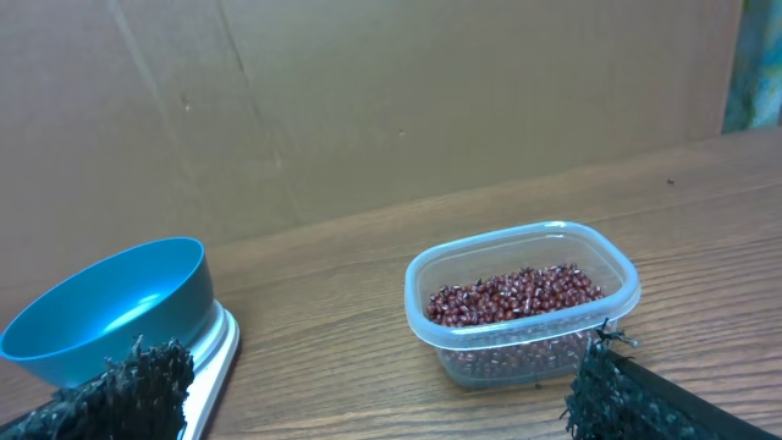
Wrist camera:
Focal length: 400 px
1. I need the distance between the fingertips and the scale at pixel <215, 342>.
Approximately 0.326 m.
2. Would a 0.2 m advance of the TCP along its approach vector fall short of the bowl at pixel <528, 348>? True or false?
false
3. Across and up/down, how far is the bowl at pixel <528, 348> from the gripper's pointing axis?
0.092 m to the right, 0.116 m down.
